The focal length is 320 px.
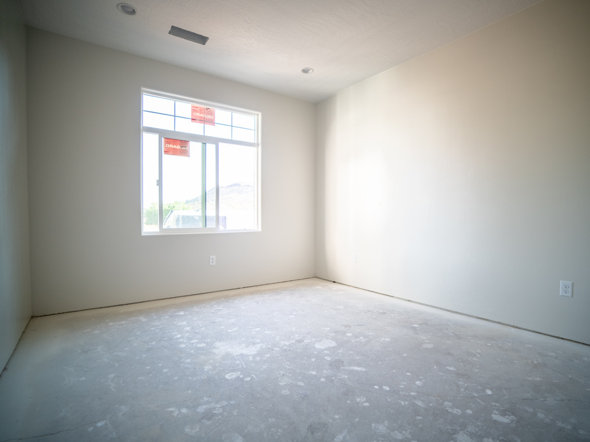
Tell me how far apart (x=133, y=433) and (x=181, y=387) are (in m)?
0.40

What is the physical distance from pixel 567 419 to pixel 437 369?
2.14 feet

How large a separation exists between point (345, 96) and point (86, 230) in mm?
3582

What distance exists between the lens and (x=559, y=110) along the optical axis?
2506mm

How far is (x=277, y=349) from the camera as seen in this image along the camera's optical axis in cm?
236

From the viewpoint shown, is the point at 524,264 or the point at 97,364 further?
the point at 524,264

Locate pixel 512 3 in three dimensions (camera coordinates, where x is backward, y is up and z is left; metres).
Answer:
(-2.58, 1.79, -1.79)

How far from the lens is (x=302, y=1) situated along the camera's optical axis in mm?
2654

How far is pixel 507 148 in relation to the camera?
282 centimetres

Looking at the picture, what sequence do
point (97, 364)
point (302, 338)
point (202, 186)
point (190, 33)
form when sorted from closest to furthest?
point (97, 364), point (302, 338), point (190, 33), point (202, 186)

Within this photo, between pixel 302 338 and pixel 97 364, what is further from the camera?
pixel 302 338

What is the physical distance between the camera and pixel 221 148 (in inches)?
168

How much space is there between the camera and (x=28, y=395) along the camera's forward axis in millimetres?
1802

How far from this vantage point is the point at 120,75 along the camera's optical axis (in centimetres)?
355

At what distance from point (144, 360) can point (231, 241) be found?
2208mm

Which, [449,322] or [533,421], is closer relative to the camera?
[533,421]

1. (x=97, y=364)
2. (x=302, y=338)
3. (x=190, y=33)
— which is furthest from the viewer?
(x=190, y=33)

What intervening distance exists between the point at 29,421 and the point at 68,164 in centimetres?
250

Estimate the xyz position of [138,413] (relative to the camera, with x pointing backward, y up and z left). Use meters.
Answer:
(-1.62, -0.95, 0.77)

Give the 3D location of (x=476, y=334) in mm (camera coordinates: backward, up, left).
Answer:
(-2614, -939, -1510)

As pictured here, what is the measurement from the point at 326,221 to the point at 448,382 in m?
3.20

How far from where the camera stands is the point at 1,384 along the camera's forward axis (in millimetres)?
1919

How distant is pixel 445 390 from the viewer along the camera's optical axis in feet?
5.77
